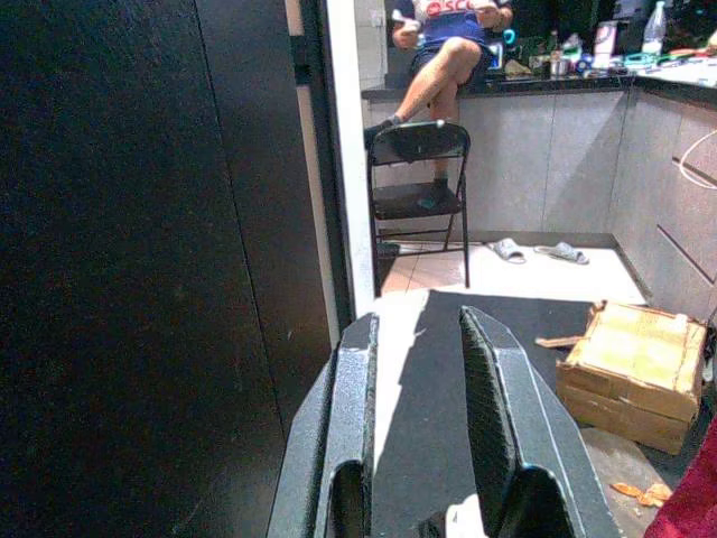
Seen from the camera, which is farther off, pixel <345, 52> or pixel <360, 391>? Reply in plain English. That's pixel <345, 52>.
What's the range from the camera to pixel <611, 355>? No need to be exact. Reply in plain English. About 47 in.
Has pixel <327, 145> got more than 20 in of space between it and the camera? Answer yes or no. Yes.
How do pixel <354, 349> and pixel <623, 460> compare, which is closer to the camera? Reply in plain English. Pixel <354, 349> is nearer the lens.
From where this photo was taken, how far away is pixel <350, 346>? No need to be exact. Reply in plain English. The depth is 4 in.
